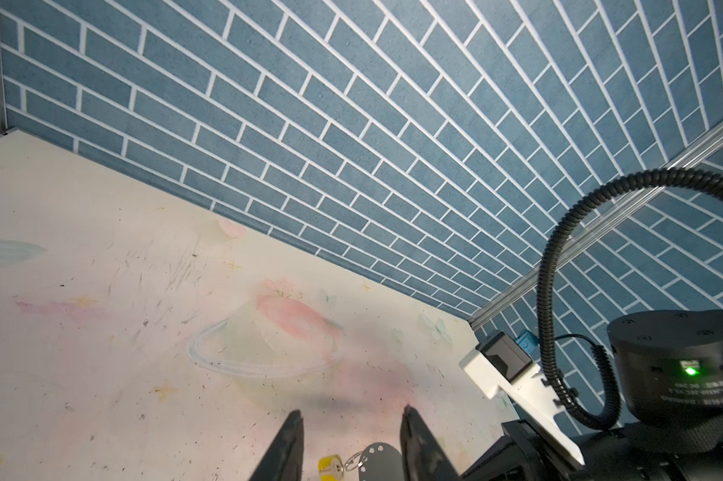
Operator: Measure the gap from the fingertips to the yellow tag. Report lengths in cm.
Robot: 32.8 centimetres.
